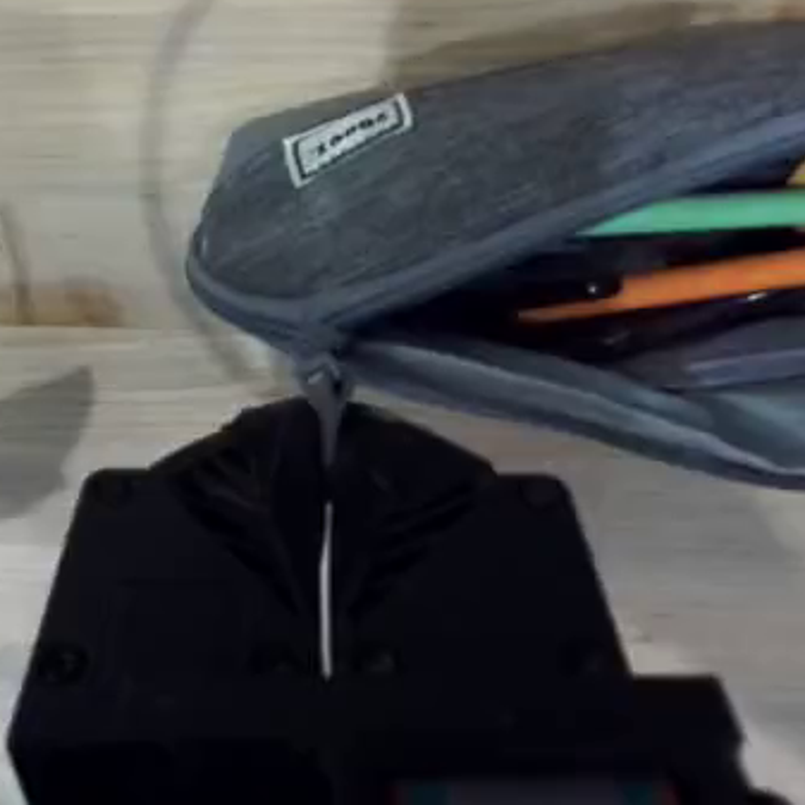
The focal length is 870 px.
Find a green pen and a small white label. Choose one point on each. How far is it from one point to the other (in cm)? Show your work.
Green pen: pixel (803, 206), depth ~ 23.9 cm
Small white label: pixel (321, 146), depth ~ 23.7 cm
Gap across the image ~ 13.3 cm
Depth gap = 23.9 - 23.7 = 0.2 cm
Total distance = sqrt(gap across the image**2 + depth gap**2) = sqrt(13.3**2 + 0.2**2) = 13.3 cm
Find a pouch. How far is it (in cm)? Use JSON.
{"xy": [390, 194], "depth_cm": 21.4}
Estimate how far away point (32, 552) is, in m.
0.346
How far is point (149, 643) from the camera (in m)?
0.108
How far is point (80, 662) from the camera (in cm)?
10.6
